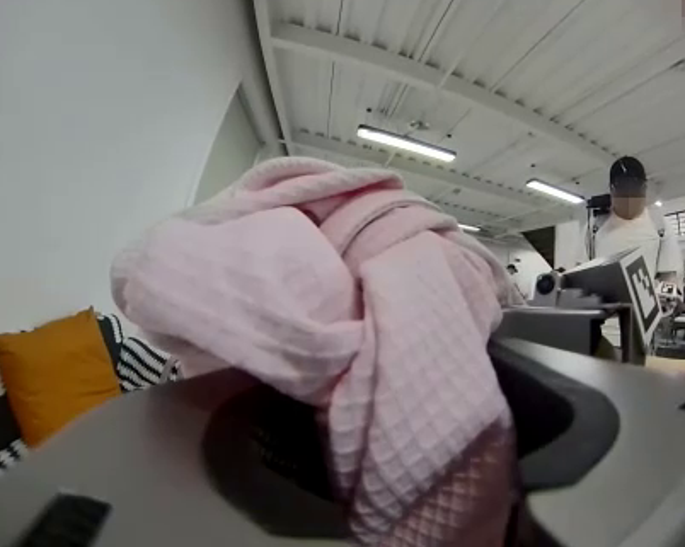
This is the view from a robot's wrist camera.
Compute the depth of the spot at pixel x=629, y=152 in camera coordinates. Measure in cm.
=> Its depth is about 162.5 centimeters.
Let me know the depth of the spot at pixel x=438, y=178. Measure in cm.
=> Roughly 338.2 centimeters.
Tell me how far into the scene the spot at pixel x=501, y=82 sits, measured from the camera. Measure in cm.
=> It's about 153.7 centimeters away.
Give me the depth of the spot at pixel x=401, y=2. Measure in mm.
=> It's roughly 1102 millimeters from the lens.
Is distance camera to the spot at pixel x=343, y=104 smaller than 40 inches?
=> no
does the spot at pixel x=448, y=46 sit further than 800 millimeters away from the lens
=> yes
